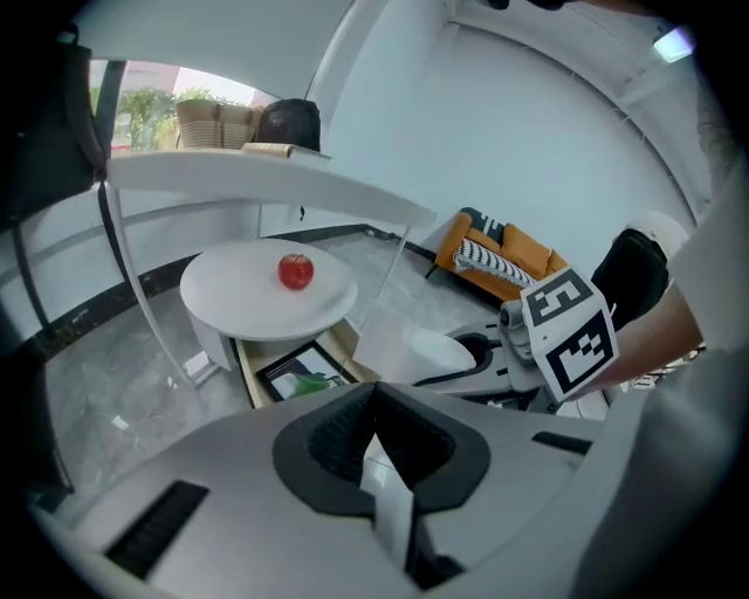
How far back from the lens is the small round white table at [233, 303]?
Roughly 29.4 centimeters from the viewpoint.
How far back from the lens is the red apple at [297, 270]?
Roughly 36.2 centimeters from the viewpoint.
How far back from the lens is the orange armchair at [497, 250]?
Roughly 139.4 centimeters from the viewpoint.
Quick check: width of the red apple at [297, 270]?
My estimate is 7.7 centimeters.
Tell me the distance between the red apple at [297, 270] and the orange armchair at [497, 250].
Straight line: 168.1 centimeters.
